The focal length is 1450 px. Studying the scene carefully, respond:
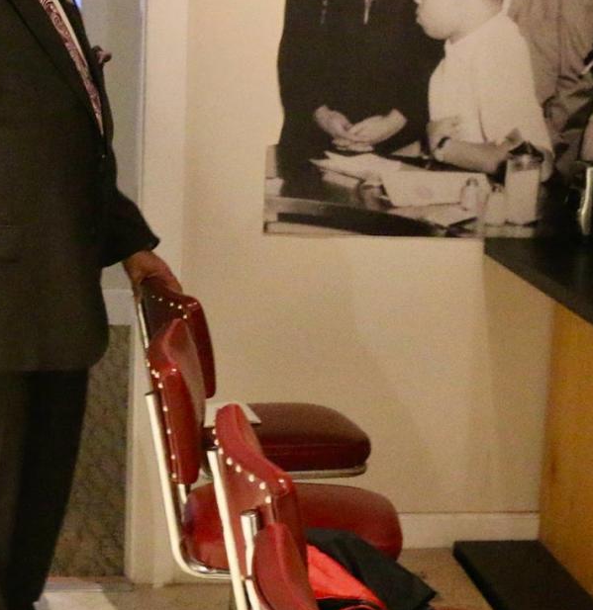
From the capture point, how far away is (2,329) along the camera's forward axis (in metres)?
2.60

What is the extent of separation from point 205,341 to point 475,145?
933 mm

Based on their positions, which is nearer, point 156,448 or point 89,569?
point 156,448

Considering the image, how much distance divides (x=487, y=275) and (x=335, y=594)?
5.07ft

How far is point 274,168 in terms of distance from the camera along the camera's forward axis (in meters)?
3.32

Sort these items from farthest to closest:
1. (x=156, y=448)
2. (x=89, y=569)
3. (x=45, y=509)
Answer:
1. (x=89, y=569)
2. (x=45, y=509)
3. (x=156, y=448)

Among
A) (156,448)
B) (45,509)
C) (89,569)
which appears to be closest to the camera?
(156,448)

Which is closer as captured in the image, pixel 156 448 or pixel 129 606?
pixel 156 448

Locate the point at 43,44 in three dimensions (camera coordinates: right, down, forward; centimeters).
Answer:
(-45, -46, 257)

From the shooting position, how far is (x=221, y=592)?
11.2 ft

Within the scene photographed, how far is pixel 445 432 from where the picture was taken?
11.6ft

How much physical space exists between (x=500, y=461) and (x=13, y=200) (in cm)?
152

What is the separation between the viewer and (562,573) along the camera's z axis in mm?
3401

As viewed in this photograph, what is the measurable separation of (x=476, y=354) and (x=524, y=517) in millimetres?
444

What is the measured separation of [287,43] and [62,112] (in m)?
0.81

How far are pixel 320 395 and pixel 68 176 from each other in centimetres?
105

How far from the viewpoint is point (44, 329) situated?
8.71ft

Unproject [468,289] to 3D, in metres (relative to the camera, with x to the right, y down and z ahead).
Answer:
(0.41, -0.04, 3.45)

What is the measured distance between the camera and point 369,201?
3364 mm

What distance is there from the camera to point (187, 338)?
2470 millimetres

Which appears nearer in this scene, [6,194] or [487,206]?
[6,194]

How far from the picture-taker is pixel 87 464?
428 cm

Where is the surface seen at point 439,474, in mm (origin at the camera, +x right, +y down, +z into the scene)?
(349, 414, 3548)
